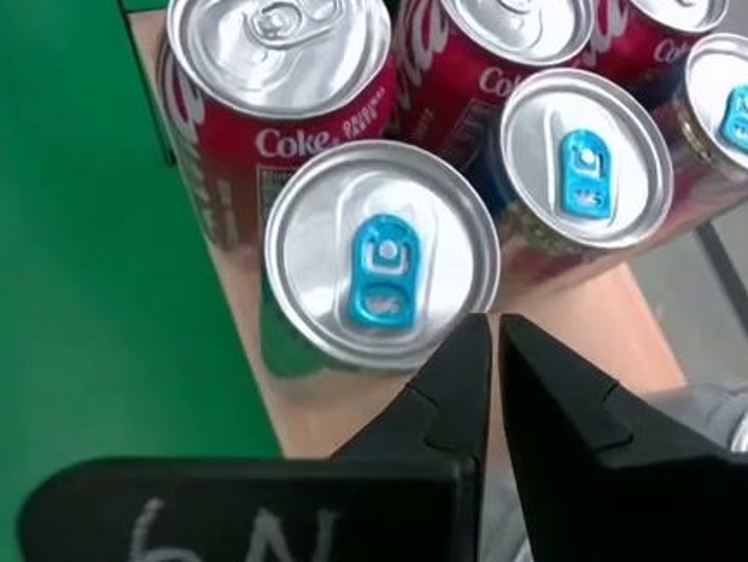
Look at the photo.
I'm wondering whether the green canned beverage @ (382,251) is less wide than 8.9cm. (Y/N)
Y
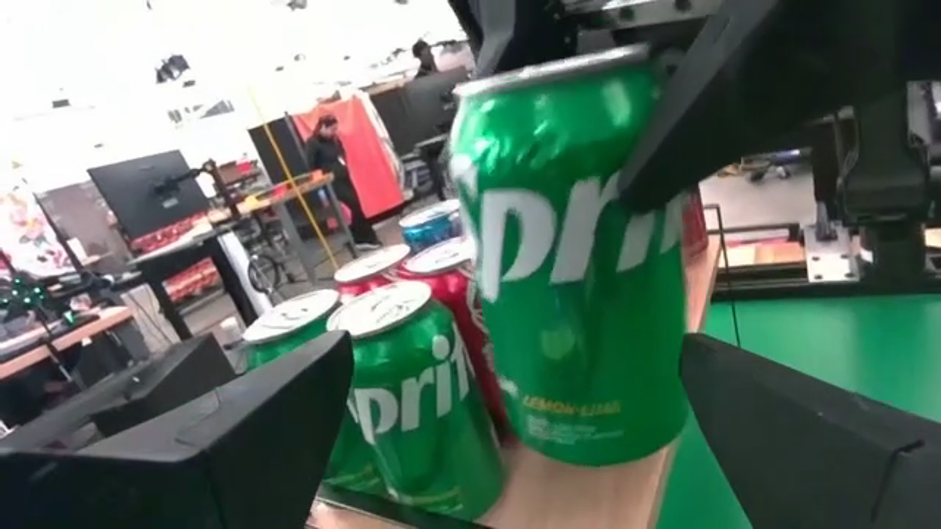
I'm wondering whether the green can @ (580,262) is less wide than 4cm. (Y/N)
N
